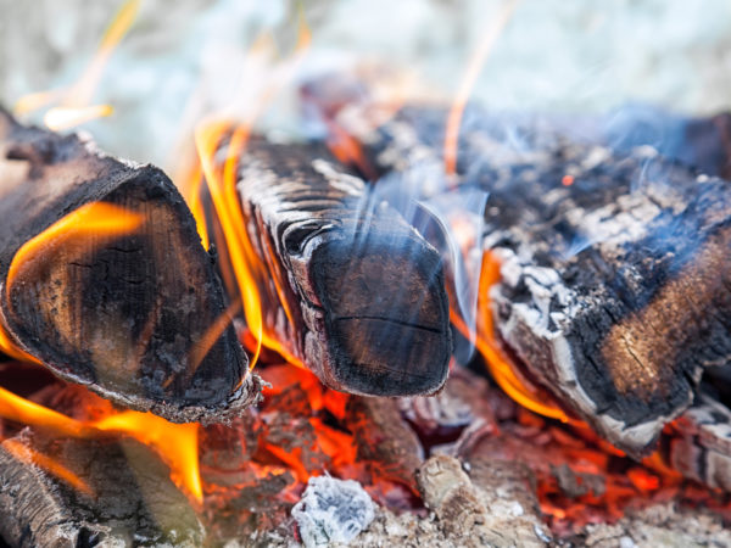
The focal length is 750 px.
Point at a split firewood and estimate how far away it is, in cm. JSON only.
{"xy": [344, 275], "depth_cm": 36.4}
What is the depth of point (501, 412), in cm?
51.3
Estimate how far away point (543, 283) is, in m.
0.434
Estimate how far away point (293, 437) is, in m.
0.432
